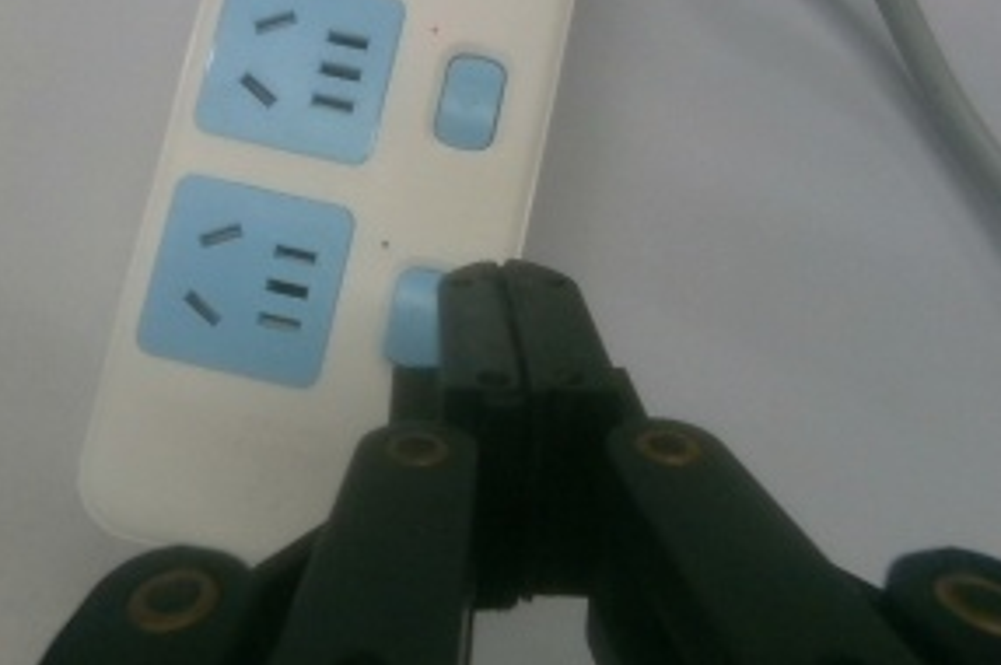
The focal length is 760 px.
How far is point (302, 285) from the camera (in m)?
0.140
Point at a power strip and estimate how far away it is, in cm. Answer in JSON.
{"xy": [358, 131], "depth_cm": 14.4}
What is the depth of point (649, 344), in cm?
17.1
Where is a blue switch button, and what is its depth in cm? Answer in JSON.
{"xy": [474, 89], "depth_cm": 14.5}
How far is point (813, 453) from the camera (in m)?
0.169
